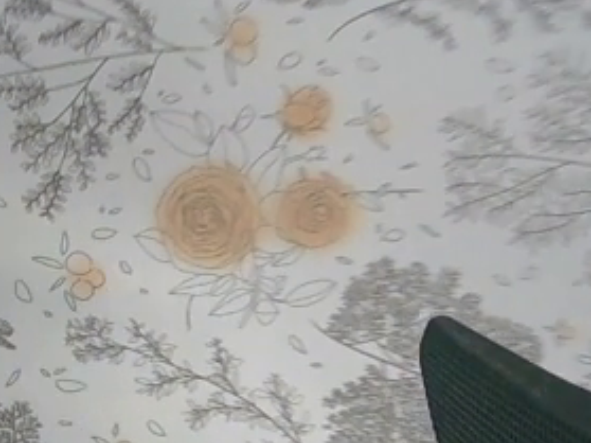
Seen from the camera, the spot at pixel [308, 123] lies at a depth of 0.323 m.
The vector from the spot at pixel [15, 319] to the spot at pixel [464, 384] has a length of 0.208 m.
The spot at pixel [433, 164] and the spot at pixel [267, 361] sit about 0.101 m from each other.
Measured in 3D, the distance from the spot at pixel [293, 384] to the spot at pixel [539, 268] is 0.111 m.
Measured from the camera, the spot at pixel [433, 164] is 0.337 m away.
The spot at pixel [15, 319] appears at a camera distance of 0.293 m.
